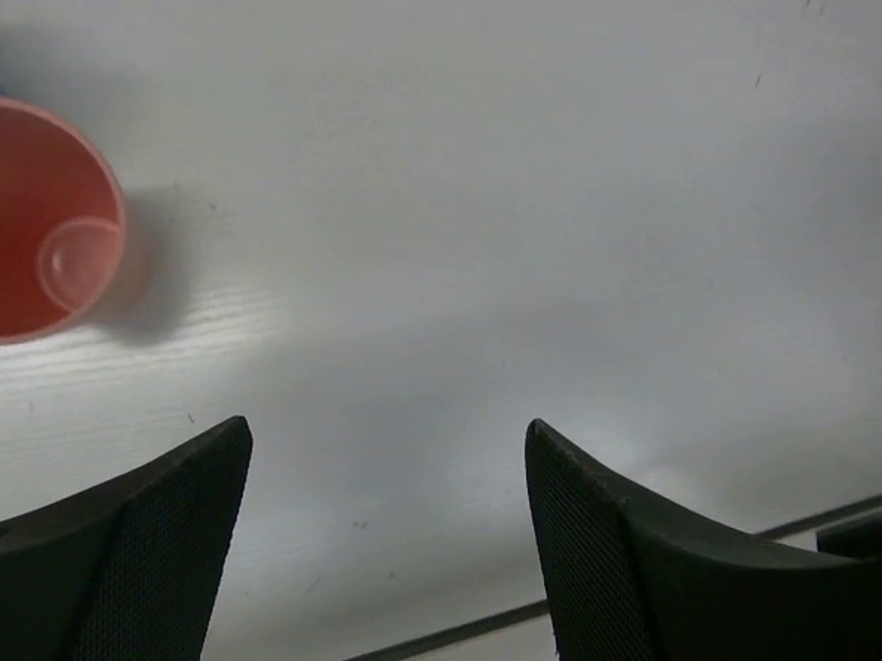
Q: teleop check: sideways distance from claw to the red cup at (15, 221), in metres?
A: The side-to-side move that centers the gripper on the red cup at (15, 221) is 0.186 m to the left.
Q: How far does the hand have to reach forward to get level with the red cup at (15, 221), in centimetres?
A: For the fingertips to be even with the red cup at (15, 221), the arm must advance 14.7 cm.
